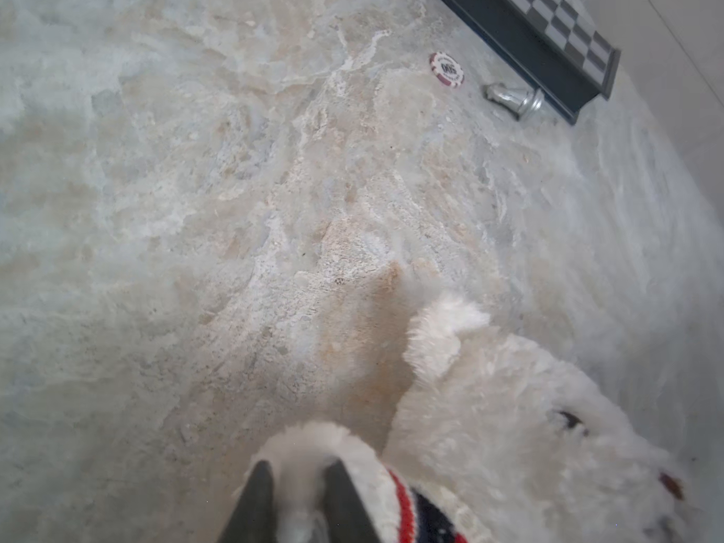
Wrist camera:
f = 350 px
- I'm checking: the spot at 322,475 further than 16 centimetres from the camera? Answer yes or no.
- No
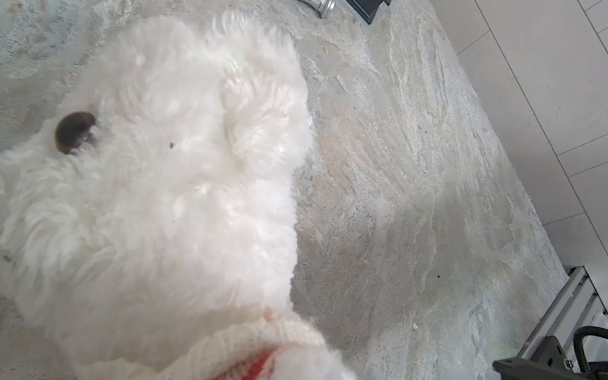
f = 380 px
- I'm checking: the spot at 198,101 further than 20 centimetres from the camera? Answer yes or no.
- No
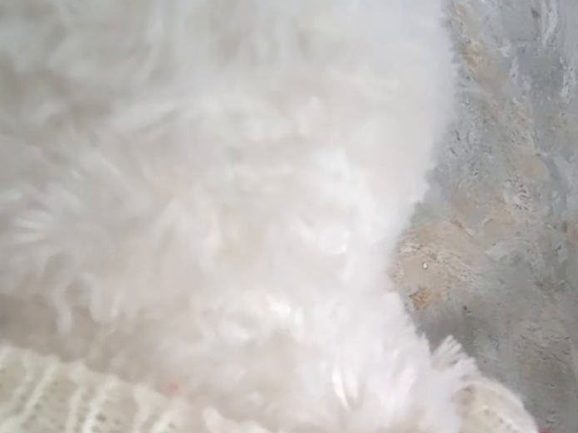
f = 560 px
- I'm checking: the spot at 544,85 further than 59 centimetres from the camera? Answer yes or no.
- No
